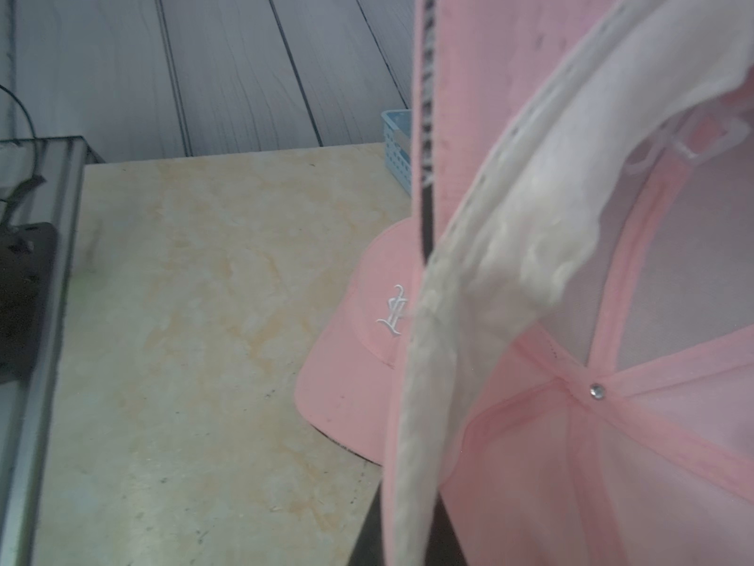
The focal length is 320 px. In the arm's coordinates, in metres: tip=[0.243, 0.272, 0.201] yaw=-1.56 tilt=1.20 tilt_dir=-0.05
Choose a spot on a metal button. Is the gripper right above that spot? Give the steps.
Metal button: at (598, 390)
Spot straight below the gripper: (370, 554)
Gap right in the picture ~ 0.119 m
Gap up in the picture ~ 0.062 m
Picture right, in the arm's axes = (cos(yaw), sin(yaw)) = (cos(-1.56), sin(-1.56)) = (0.011, -1.000)
Picture up, in the arm's axes = (-sin(yaw), cos(yaw)) = (1.000, 0.011)
Move = gap right * picture right + gap up * picture up = 0.119 * (0.011, -1.000) + 0.062 * (1.000, 0.011) = (0.063, -0.118) m
Goal = tip + move = (0.243, 0.272) + (0.063, -0.118) = (0.306, 0.154) m
Length of the move = sqrt(0.063**2 + (-0.118)**2) = 0.134 m
Lined up (within 0.02 m)? 0.134 >= 0.02, so no
